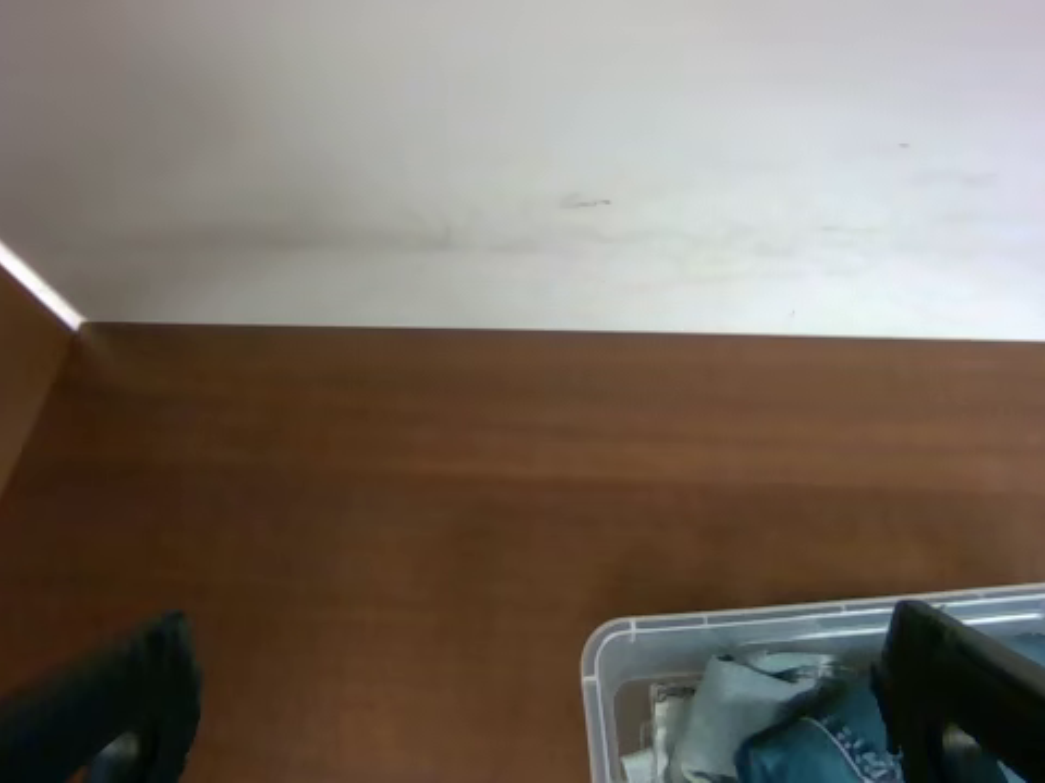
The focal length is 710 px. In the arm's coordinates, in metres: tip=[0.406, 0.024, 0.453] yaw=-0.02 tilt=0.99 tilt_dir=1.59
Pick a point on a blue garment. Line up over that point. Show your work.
Blue garment: pixel (828, 749)
Where the gripper would land: (581, 775)
Gap right in the image: about 0.140 m
Gap up in the image: about 0.009 m
Image right, in the arm's axes = (cos(yaw), sin(yaw)) = (cos(-0.02), sin(-0.02)) = (1.000, -0.020)
Image up, in the arm's axes = (-sin(yaw), cos(yaw)) = (0.020, 1.000)
Move = gap right * image right + gap up * image up = 0.140 * (1.000, -0.020) + 0.009 * (0.020, 1.000) = (0.140, 0.006) m
New position = tip + move = (0.406, 0.024) + (0.140, 0.006) = (0.546, 0.030) m
Distance to move = sqrt(0.140^2 + 0.006^2) = 0.140 m
Lined up already (within 0.02 m)? 0.140 >= 0.02, so no
